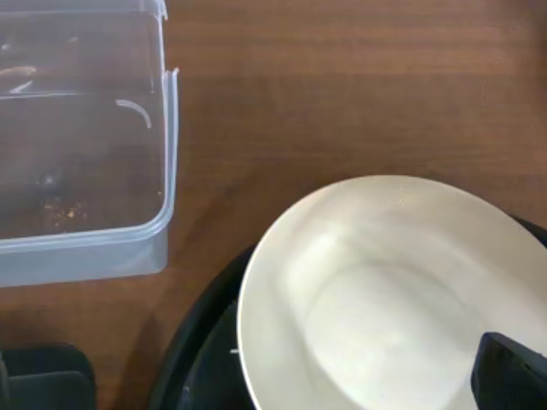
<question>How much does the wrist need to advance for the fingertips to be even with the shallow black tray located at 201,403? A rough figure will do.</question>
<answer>5 in</answer>
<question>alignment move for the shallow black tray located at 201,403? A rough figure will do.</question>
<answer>Left: 1 in / down: 7 in</answer>
